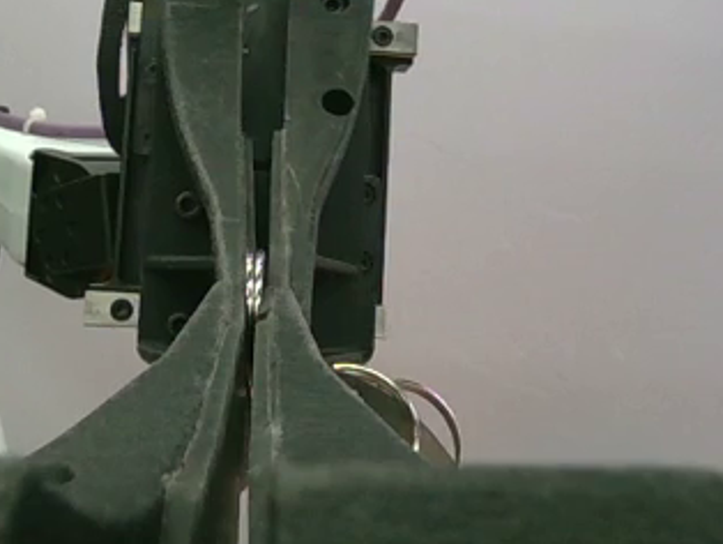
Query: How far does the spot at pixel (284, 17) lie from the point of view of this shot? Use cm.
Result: 22.5 cm.
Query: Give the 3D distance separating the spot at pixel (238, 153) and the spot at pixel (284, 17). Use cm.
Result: 5.1 cm.
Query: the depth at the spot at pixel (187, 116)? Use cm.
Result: 20.0 cm.
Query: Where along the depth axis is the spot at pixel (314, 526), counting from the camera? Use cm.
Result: 3.3 cm.
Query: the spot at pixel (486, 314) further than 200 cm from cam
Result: No.
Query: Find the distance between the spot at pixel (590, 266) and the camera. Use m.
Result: 0.892 m.
